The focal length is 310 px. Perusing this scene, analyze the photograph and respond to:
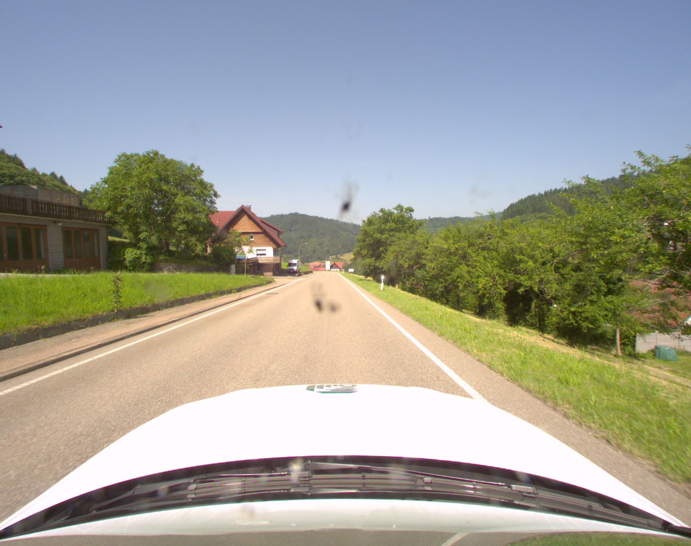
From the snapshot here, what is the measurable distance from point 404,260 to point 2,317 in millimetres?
26714

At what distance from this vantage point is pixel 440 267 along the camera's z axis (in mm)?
18563

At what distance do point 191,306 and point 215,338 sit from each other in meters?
6.42

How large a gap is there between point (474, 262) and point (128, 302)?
13782mm

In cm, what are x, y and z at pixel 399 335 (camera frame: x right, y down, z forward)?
(116, 134, 690)

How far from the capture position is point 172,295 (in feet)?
39.9

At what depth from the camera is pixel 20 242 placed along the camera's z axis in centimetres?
1945

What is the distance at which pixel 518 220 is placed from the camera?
51.4 ft

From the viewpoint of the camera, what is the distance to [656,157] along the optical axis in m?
7.29

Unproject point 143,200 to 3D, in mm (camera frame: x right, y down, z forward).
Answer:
(-17336, -6066, 25359)

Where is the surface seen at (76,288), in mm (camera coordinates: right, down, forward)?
(-7749, 446, 8468)

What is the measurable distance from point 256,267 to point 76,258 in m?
28.9

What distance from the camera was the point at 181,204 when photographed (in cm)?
2767

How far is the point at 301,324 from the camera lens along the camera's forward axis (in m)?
8.38

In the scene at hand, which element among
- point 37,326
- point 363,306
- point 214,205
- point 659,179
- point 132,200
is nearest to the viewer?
point 37,326

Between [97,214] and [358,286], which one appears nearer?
[358,286]

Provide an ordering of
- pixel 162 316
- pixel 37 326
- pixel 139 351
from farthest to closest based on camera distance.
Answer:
1. pixel 162 316
2. pixel 37 326
3. pixel 139 351

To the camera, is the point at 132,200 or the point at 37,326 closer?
the point at 37,326

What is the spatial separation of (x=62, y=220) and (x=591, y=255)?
31430mm

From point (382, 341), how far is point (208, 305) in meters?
8.71

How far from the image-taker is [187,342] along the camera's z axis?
6391mm

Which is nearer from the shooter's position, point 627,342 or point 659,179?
point 659,179

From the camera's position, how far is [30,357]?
197 inches
